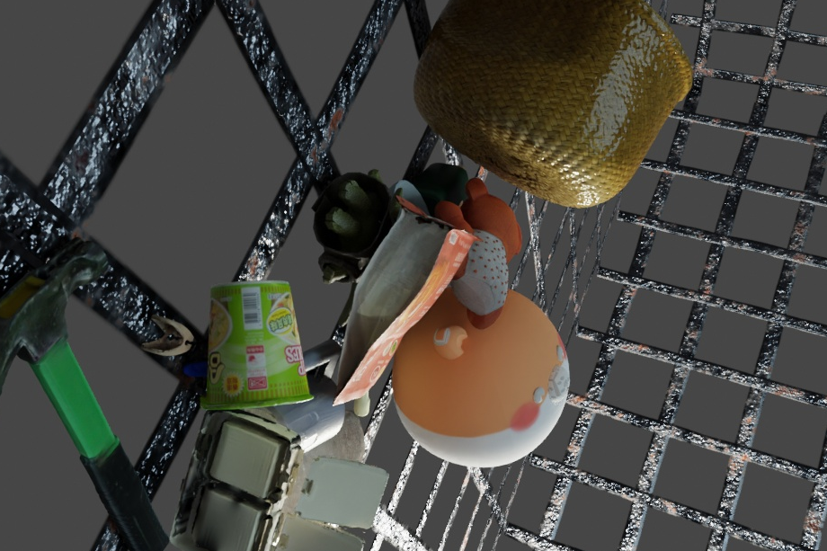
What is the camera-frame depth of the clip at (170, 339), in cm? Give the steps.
Edges: (152, 320), (194, 336)
Actual span parallel to the image plane ≈ 3.7 cm
Apparent span = √((194 − 152)² + (336 − 320)²) = 45 px
Focal length ≈ 820 px
Distance = focal length × actual span / apparent span = 820 × 3.7 / 45 = 67.4 cm
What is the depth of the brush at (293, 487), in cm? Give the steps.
Edges: (204, 473), (382, 473)
Actual span parallel to the image plane ≈ 20.1 cm
Apparent span = 382 − 204 = 178 px
Distance = focal length × actual span / apparent span = 820 × 20.1 / 178 = 92.6 cm
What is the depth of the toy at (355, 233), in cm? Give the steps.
Edges: (353, 172), (353, 281)
Actual span parallel to the image plane ≈ 11.8 cm
Apparent span = 281 − 172 = 109 px
Distance = focal length × actual span / apparent span = 820 × 11.8 / 109 = 88.8 cm
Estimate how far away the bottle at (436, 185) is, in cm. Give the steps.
Edges: (422, 197), (466, 172)
Actual span parallel to the image plane ≈ 7.1 cm
Apparent span = √((466 − 422)² + (197 − 172)²) = 51 px
Distance = focal length × actual span / apparent span = 820 × 7.1 / 51 = 114.2 cm
